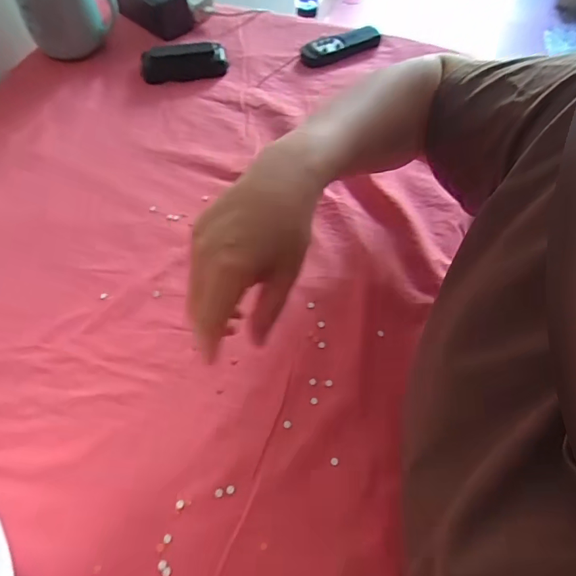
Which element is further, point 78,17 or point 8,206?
point 78,17

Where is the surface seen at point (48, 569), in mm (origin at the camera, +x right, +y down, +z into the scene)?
(-153, 181, 280)

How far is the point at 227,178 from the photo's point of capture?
46.8cm

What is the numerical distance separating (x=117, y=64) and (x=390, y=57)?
1.204 feet

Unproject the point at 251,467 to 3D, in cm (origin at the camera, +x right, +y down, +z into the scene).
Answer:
(-2.6, 12.9, 31.3)

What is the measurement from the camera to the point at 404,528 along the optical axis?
277 mm

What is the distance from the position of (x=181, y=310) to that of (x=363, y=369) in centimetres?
16.3

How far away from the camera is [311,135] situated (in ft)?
0.966

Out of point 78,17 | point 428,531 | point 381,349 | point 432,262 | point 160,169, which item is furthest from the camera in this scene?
point 78,17

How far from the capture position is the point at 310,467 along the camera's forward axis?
0.311 meters

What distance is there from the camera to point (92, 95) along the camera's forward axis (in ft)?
1.767

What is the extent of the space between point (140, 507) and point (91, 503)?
3.5 cm

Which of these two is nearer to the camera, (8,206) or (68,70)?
(8,206)

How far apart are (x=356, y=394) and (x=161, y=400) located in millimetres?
153

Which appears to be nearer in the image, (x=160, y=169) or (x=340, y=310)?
(x=340, y=310)

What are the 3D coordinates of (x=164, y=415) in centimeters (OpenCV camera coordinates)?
(-9.5, 9.8, 33.5)

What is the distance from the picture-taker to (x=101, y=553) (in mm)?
286

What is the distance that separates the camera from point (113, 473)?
1.028 feet

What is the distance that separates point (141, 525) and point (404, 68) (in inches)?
15.74

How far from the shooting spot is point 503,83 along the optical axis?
0.304m

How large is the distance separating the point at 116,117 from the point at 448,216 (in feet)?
1.294

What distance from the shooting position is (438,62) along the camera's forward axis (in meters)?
0.360

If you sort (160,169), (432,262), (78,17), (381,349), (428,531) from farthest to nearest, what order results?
(78,17), (160,169), (432,262), (381,349), (428,531)
